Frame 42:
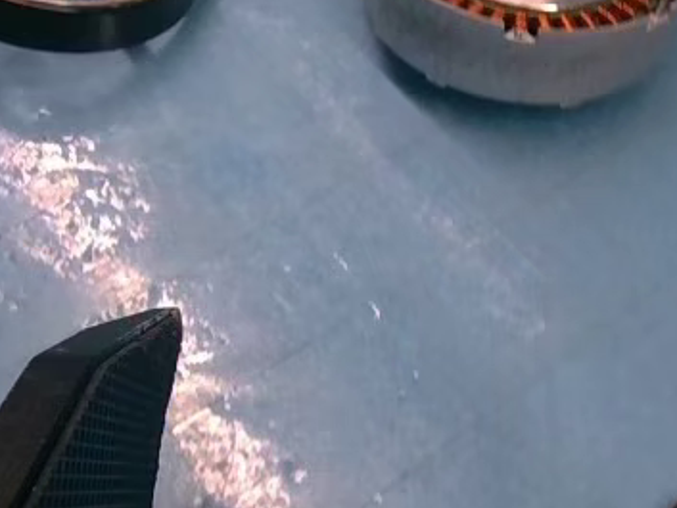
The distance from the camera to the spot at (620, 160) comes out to 21.2 cm.
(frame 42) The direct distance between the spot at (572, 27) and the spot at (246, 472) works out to 14.0 cm.
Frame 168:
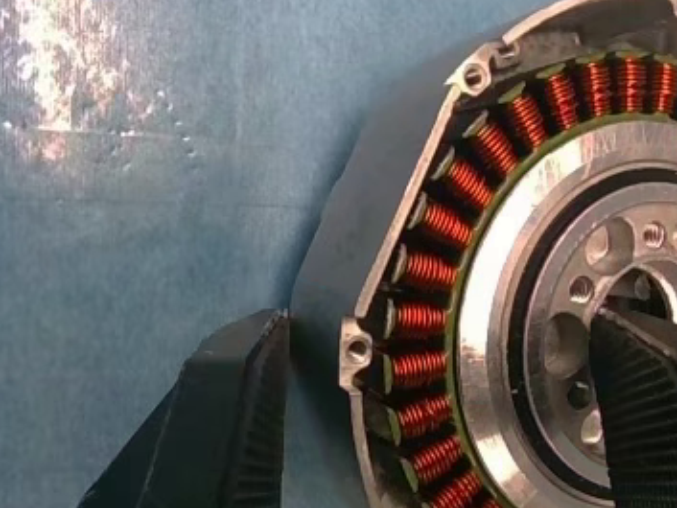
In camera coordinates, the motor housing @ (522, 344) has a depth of 10.1 cm.
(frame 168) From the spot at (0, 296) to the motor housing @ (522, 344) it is 7.3 cm.
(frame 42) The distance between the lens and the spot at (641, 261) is 19.6 cm.
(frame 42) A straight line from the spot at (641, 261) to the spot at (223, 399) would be 11.2 cm long.
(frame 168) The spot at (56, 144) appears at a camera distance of 11.0 cm.
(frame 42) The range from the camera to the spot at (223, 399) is 17.0 cm.
